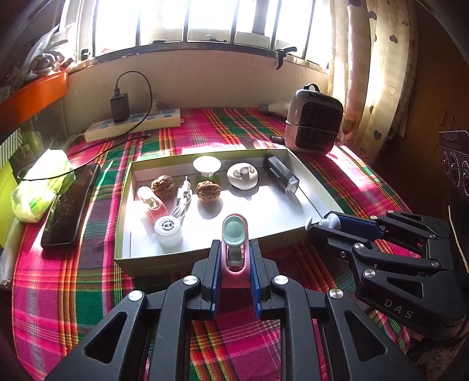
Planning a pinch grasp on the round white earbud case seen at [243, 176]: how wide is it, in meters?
0.044 m

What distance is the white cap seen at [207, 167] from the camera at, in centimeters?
22.2 cm

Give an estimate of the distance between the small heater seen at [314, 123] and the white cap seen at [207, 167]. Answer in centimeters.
22.6 cm

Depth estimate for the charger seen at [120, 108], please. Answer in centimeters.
32.3 cm

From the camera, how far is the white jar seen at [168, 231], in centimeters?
16.2 cm

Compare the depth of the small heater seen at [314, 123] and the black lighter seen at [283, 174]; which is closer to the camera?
the black lighter

